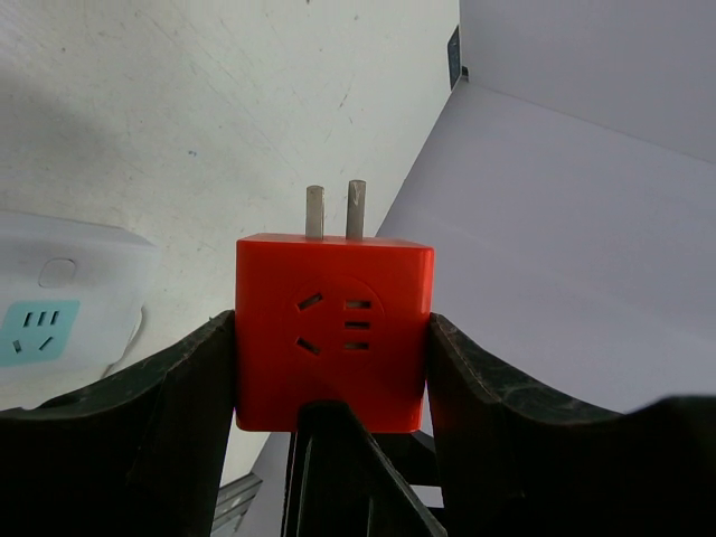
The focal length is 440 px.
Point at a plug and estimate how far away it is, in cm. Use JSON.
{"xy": [333, 308], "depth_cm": 12.7}
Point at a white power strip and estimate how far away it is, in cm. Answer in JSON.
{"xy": [75, 279], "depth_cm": 21.4}
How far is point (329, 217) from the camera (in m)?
0.507
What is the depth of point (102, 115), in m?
0.220
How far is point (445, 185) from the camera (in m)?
0.717
